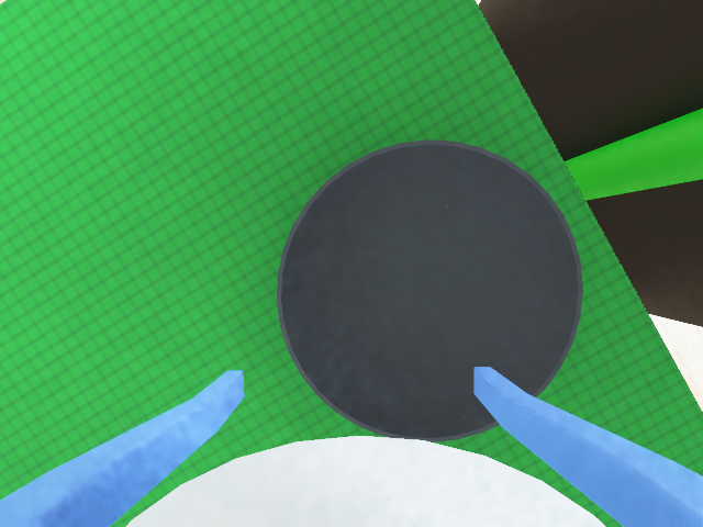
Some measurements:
- the bowl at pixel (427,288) distance (gripper tips): 14.6 centimetres.
- fingertip-to-spot at pixel (367,313) displacement: 0.9 centimetres right, 0.1 centimetres up, 13.2 centimetres forward.
- camera range to the spot at pixel (31,471): 26.9 centimetres.
- the spot at pixel (480,71) distance to camera: 24.2 centimetres.
